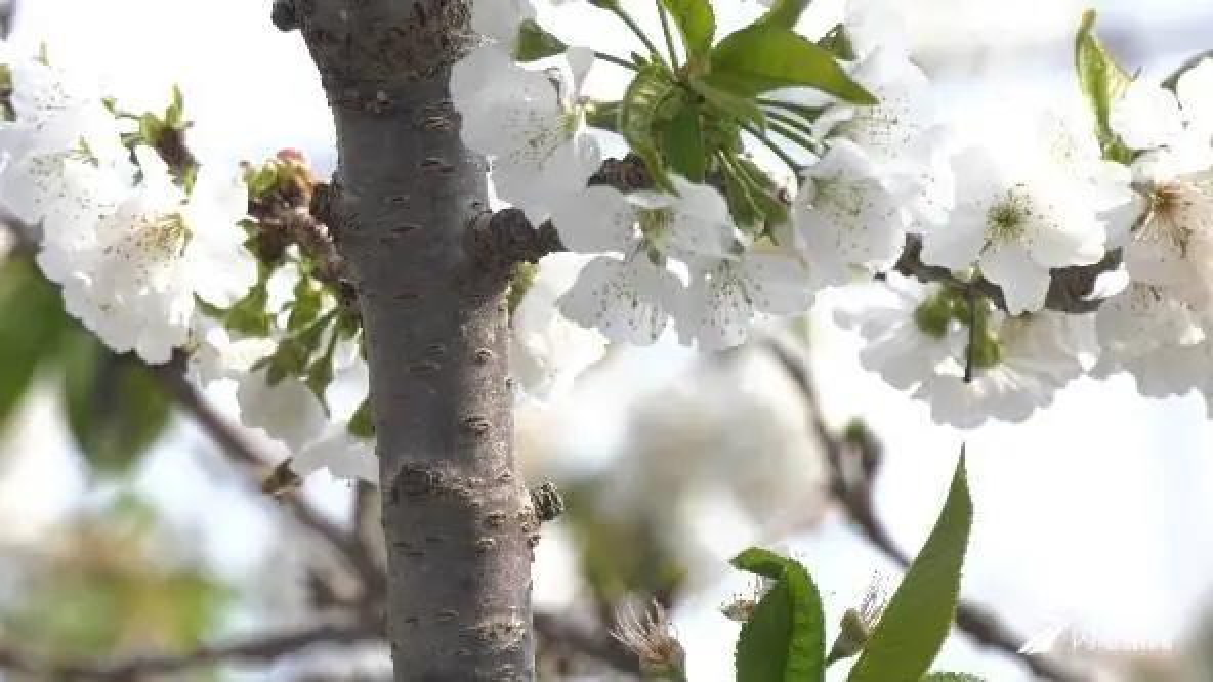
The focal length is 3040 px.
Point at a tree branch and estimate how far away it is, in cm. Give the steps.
Position in the image: (628, 175)
Edges: (474, 224), (1113, 267)
Size in pixels = √((1113 - 474)² + (267 - 224)²) = 640 px
Physical size ≈ 11.1 cm
Depth = focal length · physical size / size in pixels = 3040 · 11.1 / 640 = 52.7 cm
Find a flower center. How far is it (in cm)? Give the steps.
Position in the image: (154, 240)
Edges: (117, 254), (187, 226)
Size in pixels = √((187 - 117)² + (254 - 226)²) = 75 px
Physical size ≈ 1.5 cm
Depth = focal length · physical size / size in pixels = 3040 · 1.5 / 75 = 60.8 cm
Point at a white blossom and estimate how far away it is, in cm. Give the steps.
Position in the image: (947, 351)
Edges: (837, 318), (1080, 373)
Size in pixels = √((1080 - 837)² + (373 - 318)²) = 249 px
Physical size ≈ 5.1 cm
Depth = focal length · physical size / size in pixels = 3040 · 5.1 / 249 = 62.3 cm
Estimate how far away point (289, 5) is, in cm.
52.6
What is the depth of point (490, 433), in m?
0.534
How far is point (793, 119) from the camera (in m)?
0.512
